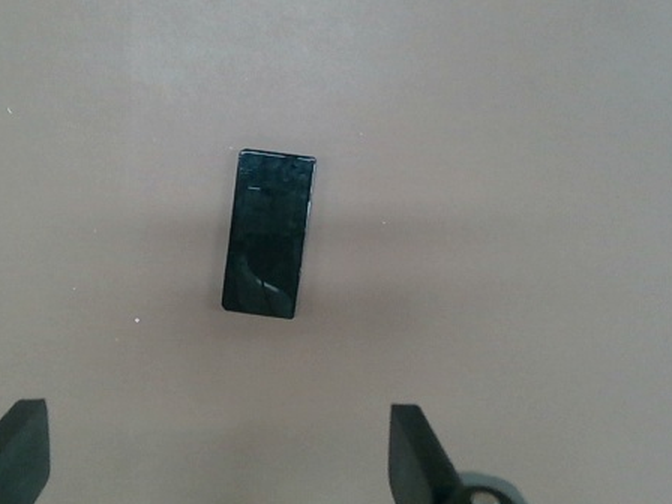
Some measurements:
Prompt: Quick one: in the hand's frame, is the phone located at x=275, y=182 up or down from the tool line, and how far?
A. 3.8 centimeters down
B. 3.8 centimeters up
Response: B

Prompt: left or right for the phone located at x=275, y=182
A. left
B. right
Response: B

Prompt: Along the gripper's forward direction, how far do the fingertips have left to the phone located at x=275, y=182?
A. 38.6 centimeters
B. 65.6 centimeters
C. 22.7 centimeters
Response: A

